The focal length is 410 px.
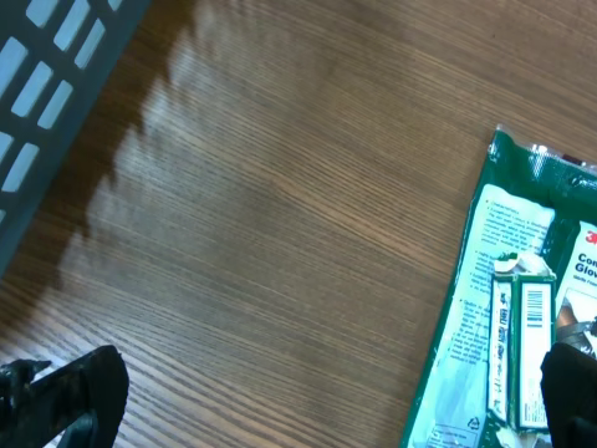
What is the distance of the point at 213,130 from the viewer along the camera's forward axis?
0.270 metres

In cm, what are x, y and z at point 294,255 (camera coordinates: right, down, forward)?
(-0.2, 2.1, 26.5)

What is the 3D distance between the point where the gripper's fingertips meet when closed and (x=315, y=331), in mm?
171

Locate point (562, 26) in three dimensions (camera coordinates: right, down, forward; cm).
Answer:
(19.5, -14.6, 27.9)

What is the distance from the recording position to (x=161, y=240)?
26.5 cm

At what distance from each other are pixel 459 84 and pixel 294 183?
0.449 feet

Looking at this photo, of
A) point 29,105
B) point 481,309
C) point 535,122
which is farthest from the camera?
point 535,122

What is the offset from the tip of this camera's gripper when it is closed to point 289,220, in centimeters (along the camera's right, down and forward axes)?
(-1.4, -3.6, 17.1)

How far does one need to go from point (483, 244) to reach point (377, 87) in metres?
0.128

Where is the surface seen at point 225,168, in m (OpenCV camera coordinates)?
(-0.046, -0.036, 0.268)

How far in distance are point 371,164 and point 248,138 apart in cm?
8.3

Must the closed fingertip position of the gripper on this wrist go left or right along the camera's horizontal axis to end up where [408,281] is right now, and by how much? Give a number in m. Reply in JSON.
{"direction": "right", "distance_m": 0.065}

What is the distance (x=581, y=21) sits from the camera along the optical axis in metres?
0.280

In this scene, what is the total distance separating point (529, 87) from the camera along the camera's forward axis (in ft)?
0.904

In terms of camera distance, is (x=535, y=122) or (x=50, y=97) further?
(x=535, y=122)

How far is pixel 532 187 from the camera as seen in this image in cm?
26.3

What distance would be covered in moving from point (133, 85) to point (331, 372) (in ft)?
0.741

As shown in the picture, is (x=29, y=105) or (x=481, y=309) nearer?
(x=29, y=105)

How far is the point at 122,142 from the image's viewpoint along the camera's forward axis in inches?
10.58

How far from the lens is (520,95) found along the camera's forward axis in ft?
0.902

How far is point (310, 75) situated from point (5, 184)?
7.19 inches

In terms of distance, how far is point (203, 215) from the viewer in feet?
0.873

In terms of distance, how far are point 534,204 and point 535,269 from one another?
0.045 m

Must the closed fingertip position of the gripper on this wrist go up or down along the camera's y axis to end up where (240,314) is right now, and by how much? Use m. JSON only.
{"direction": "down", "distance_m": 0.024}

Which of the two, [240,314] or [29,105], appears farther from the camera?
[240,314]

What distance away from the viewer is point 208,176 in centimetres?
26.8

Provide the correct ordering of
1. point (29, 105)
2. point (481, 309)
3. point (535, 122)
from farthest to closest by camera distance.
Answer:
point (535, 122) → point (481, 309) → point (29, 105)
